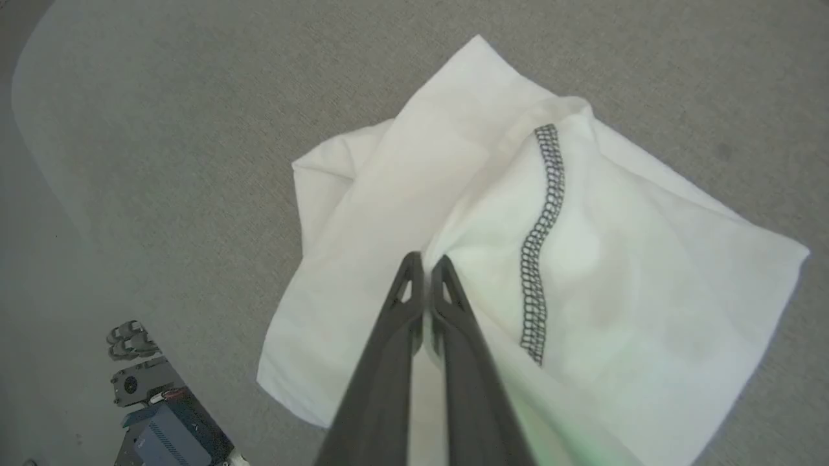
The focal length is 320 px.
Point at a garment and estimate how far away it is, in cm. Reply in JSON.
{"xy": [629, 285], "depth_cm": 14.1}
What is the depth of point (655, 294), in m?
0.14
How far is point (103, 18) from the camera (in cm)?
25.3
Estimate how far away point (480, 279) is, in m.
0.12
